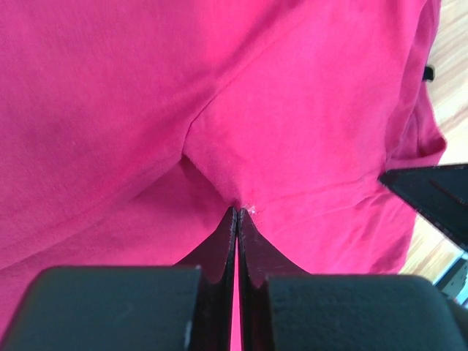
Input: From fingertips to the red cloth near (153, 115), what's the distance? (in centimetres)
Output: 6.5cm.
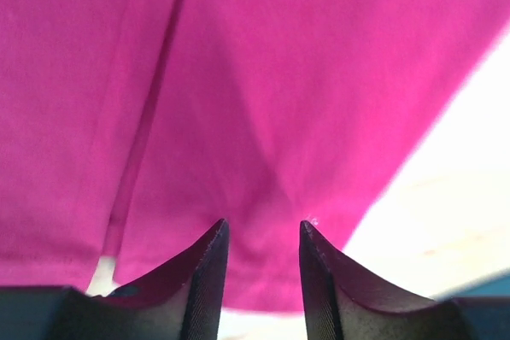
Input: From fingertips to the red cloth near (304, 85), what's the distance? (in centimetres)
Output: 6.4cm.
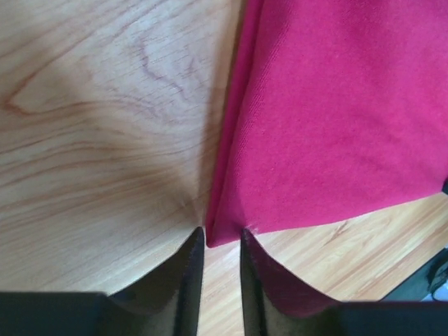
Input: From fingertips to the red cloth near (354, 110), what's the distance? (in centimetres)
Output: 8.7cm.
